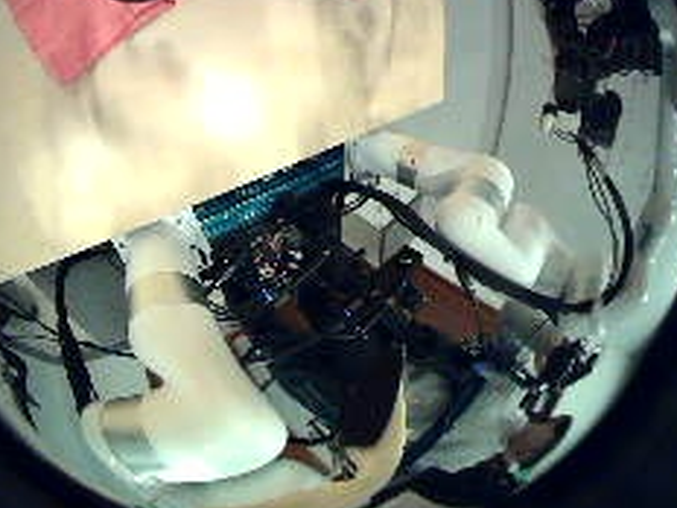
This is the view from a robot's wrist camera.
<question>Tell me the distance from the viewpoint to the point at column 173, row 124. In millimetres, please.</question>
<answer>around 168 mm</answer>
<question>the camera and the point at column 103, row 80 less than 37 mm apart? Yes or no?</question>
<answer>no</answer>
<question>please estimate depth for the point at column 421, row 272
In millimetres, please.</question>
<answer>around 1672 mm</answer>
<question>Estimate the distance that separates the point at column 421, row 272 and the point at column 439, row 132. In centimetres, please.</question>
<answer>around 98.8 cm</answer>
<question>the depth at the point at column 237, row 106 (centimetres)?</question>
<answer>around 20.3 cm</answer>
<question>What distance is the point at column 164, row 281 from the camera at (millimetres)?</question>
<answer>around 199 mm</answer>
